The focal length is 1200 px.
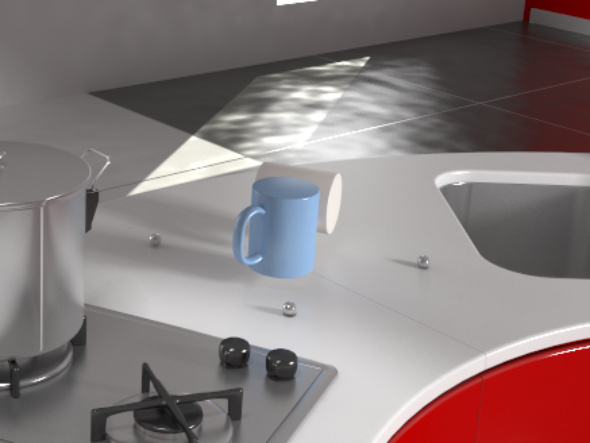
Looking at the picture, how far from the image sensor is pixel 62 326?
1164 mm

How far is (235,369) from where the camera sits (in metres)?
1.23

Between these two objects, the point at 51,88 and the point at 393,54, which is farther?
the point at 393,54

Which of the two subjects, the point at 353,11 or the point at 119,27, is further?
the point at 353,11

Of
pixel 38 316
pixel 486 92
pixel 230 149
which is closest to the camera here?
pixel 38 316

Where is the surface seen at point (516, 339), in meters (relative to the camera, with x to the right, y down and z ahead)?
(0.24, 0.13, 1.36)

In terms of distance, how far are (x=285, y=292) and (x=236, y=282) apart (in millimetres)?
61

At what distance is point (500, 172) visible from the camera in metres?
1.92

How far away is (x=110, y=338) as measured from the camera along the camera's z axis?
127 centimetres

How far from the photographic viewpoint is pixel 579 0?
24.3 feet

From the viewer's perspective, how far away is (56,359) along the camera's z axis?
1202 millimetres

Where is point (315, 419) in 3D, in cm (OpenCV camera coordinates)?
(2, 19, 116)

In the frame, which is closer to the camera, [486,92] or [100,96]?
[100,96]

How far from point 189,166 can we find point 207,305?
3210mm

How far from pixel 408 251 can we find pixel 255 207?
0.91 feet

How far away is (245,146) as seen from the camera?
485 cm

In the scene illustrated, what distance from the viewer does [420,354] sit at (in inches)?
51.4

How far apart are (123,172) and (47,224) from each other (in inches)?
133

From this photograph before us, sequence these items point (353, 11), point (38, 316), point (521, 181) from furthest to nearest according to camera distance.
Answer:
point (353, 11)
point (521, 181)
point (38, 316)

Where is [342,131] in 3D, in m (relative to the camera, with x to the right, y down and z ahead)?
(0.20, -0.38, 5.13)

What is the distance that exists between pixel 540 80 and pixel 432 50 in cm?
73

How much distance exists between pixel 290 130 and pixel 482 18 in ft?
8.97

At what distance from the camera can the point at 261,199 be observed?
139cm
